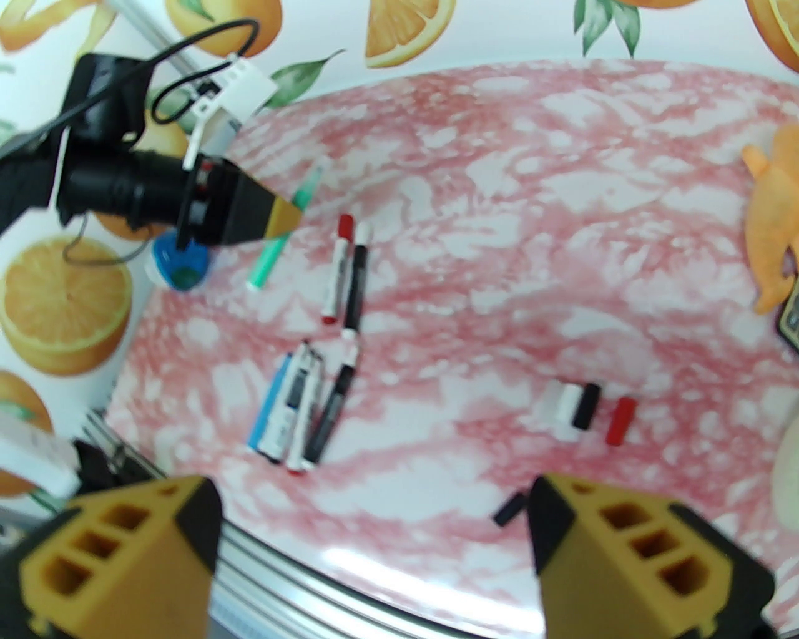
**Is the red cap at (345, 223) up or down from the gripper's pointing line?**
down

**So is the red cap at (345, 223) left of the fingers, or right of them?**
left

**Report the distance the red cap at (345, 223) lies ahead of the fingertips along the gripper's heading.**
428 mm

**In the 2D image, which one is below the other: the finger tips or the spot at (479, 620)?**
the spot at (479, 620)

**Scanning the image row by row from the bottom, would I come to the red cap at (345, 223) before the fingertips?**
no

